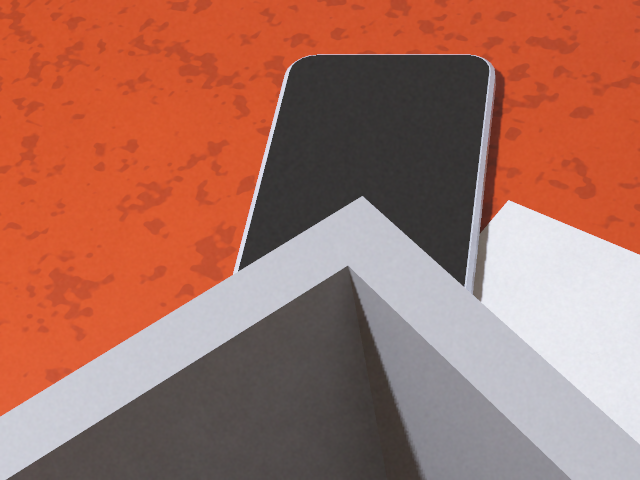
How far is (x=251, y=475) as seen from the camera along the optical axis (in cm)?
24.1

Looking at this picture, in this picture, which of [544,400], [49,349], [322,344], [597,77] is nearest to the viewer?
[544,400]

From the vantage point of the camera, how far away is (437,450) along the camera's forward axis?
0.767ft

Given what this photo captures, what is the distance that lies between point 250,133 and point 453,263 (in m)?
0.10

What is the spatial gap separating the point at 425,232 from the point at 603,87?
0.10 m

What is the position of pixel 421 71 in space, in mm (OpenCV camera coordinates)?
(36, -60, 500)

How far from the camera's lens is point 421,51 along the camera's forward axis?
1.709 ft

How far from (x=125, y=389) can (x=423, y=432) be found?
53 mm

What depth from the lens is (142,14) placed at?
56.0cm

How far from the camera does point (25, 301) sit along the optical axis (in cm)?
46.2

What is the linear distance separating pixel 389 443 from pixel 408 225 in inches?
7.86

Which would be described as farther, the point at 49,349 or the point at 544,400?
the point at 49,349

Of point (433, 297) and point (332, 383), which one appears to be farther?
point (332, 383)

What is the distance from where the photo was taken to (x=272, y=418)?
0.23 metres

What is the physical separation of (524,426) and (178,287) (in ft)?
0.89

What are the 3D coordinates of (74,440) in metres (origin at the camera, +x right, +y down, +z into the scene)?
(-0.037, 0.030, 0.208)

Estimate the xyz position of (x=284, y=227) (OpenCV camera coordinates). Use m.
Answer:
(-0.012, -0.004, 0.456)

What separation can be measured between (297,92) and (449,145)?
0.206 ft

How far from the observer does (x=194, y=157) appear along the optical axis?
498 millimetres

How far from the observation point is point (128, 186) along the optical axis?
0.49 meters

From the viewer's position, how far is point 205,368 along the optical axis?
21.7 cm

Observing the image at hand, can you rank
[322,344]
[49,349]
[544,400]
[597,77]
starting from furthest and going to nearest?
[597,77] > [49,349] > [322,344] > [544,400]
